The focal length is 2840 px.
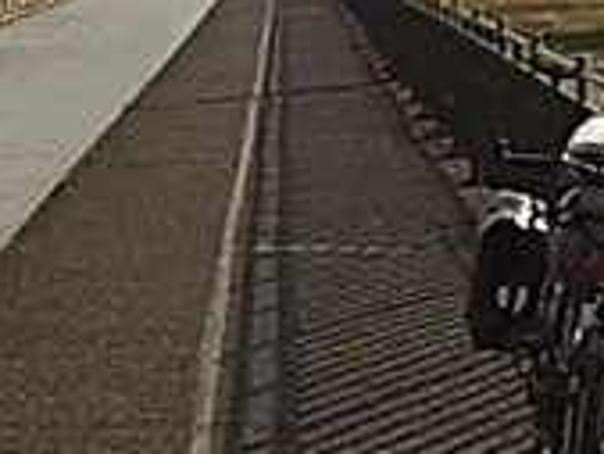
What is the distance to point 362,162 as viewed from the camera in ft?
62.5

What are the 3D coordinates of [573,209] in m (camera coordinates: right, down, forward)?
(0.67, -0.04, 6.92)

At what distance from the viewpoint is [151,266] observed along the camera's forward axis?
1317 cm

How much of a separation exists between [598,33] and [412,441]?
70.0 metres

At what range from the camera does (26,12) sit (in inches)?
2505

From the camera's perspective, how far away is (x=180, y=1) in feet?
225

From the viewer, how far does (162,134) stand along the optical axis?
22812 mm

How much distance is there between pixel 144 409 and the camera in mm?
9039

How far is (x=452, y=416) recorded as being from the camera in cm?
885

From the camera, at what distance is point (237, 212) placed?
15.9 meters

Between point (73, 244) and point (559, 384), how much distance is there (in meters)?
7.50

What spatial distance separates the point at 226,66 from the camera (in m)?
34.7

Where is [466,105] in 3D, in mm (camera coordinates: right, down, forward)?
(1067, -785, 18329)

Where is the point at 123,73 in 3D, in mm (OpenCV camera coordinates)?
(-2252, -1944, 36180)
